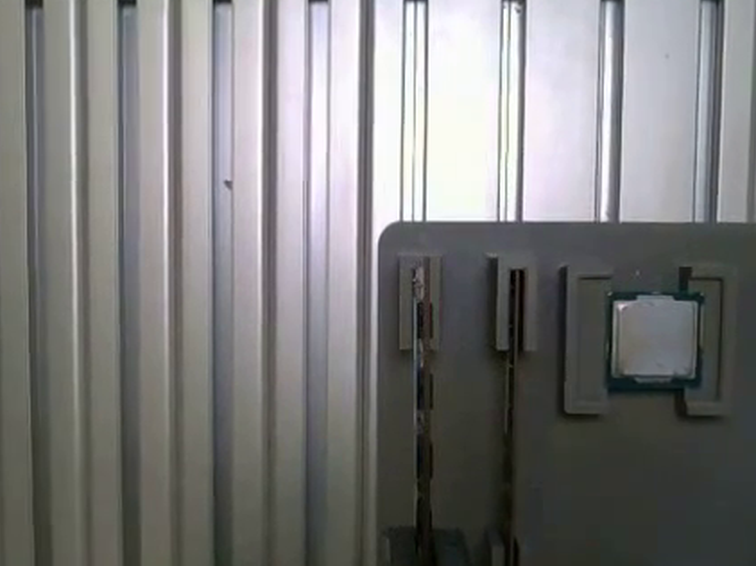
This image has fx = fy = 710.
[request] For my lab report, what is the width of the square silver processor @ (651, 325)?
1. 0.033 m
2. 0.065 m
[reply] 1
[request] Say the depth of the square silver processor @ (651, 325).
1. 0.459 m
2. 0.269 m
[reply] 2
